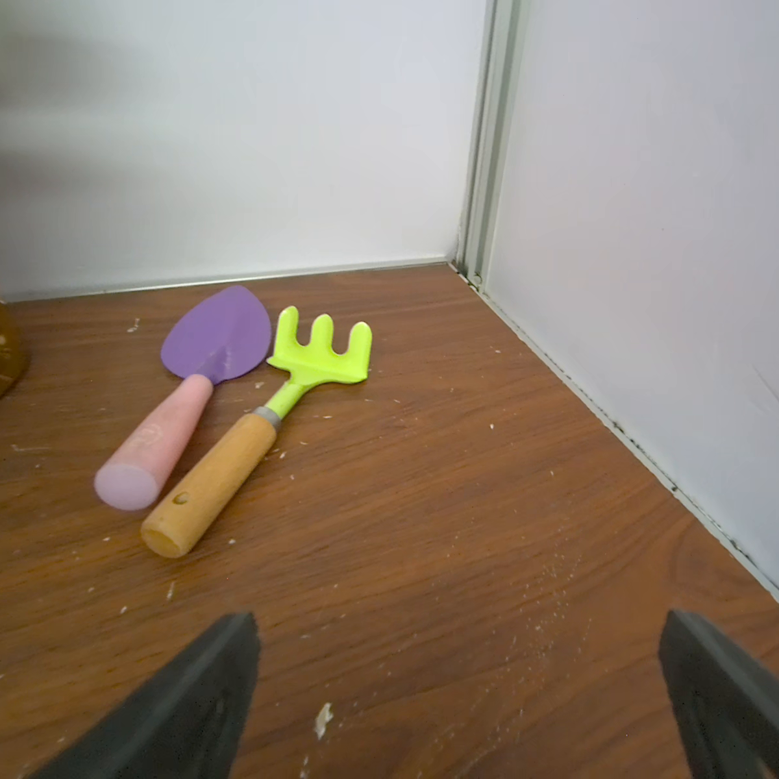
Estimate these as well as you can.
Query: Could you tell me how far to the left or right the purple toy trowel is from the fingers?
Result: Maybe 18 centimetres left.
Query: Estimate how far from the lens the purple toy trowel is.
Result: 35 centimetres or so.
